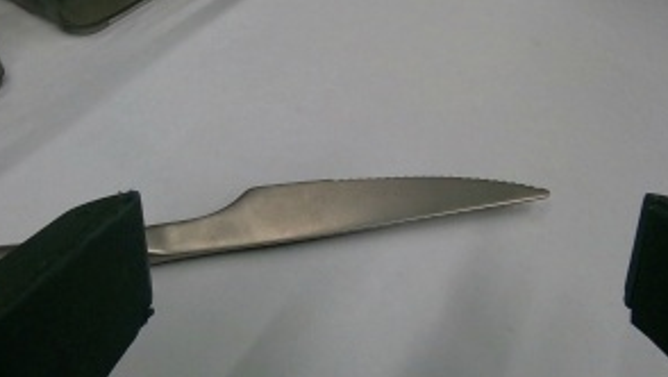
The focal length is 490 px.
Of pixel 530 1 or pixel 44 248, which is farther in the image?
pixel 530 1

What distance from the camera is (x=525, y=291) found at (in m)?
0.146

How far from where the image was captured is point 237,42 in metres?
0.203

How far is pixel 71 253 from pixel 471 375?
10.3cm

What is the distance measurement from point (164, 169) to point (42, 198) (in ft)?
0.118

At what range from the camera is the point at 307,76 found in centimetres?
19.5

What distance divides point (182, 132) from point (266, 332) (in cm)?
7.7

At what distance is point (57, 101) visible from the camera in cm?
17.3

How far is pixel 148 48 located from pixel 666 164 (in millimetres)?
207

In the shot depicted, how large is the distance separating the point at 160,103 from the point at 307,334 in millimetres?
100

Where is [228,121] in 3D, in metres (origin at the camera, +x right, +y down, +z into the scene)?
(-0.037, -0.024, 0.176)

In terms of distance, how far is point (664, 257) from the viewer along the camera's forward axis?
7.7 cm

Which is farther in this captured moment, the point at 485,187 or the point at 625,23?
the point at 625,23

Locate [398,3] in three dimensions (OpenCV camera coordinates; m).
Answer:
(0.031, -0.089, 0.234)

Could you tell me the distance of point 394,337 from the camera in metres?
0.134

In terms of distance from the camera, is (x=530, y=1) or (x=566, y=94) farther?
(x=530, y=1)

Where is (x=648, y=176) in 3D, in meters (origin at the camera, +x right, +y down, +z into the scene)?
(0.118, -0.005, 0.182)

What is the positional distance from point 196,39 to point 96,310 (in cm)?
15.3

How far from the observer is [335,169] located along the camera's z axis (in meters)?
0.167

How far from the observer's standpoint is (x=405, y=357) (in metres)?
0.131

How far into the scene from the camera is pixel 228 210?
14.8cm

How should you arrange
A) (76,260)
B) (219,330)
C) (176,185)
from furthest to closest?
(176,185) > (219,330) > (76,260)

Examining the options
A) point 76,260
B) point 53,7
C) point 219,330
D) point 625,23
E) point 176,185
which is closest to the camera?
point 76,260
